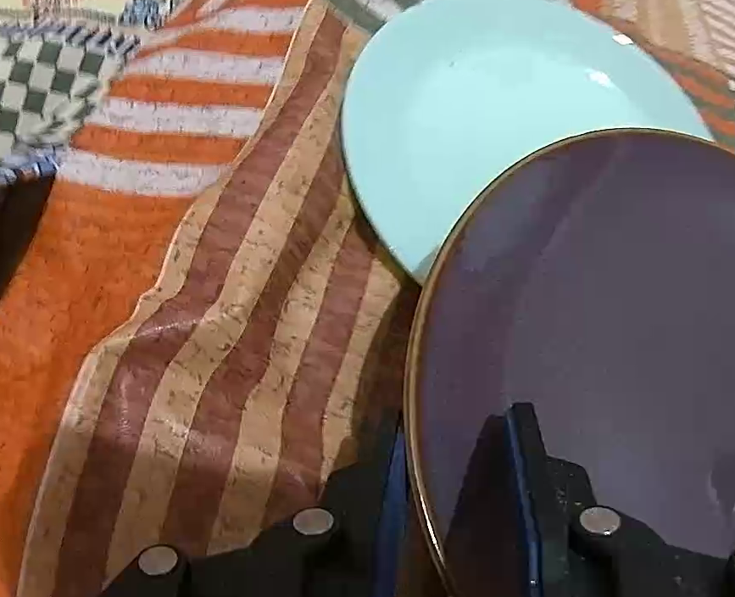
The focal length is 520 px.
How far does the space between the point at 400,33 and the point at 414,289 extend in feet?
0.371

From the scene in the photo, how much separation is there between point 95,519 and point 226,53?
6.32 inches

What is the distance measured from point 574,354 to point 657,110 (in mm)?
162

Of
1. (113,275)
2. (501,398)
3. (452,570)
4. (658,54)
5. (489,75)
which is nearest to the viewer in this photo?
(452,570)

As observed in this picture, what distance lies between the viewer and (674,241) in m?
0.150

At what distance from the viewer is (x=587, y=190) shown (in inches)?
5.85

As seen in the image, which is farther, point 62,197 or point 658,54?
point 658,54

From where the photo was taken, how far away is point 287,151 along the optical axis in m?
0.161

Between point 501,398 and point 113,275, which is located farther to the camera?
point 113,275

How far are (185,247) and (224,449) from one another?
0.054m

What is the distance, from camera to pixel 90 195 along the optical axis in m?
0.163

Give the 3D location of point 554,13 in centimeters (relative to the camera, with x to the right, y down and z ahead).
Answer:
(8.9, -14.5, 22.3)

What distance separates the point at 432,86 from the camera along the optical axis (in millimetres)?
203

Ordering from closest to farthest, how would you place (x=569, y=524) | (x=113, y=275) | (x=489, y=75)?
1. (x=569, y=524)
2. (x=113, y=275)
3. (x=489, y=75)

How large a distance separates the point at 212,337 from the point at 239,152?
0.064 metres

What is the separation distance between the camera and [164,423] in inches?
4.70

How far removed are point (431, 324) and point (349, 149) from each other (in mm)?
79

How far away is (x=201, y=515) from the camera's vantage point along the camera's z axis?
116mm

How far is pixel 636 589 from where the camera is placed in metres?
0.056

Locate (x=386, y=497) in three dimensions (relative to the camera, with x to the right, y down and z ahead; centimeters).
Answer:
(0.2, 3.5, 8.8)

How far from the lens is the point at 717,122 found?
0.229 meters

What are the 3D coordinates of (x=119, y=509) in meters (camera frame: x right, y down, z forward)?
(-0.061, 0.049, 0.108)

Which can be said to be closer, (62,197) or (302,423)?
(302,423)
